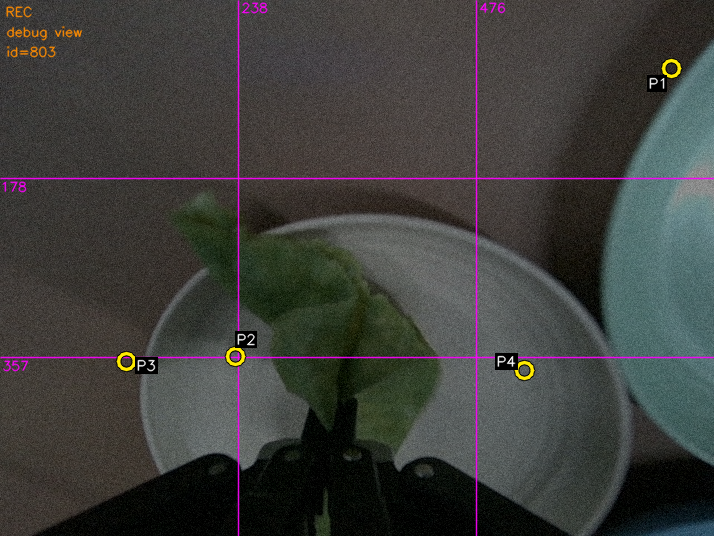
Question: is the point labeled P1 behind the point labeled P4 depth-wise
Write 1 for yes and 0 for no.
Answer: 0

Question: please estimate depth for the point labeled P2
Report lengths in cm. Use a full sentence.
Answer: In this image, the depth of the point labeled P2 is roughly 18.6 cm.

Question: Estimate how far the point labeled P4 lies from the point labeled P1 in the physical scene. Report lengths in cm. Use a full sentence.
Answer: As the crow flies, the point labeled P1 to the point labeled P4 is 11.6 cm.

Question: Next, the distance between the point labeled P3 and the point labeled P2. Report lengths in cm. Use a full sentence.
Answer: The point labeled P3 and the point labeled P2 sit about 6.5 cm from each other.

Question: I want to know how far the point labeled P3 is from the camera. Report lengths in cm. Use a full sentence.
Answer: Seen from the camera, the point labeled P3 lies at a depth of 20.9 cm.

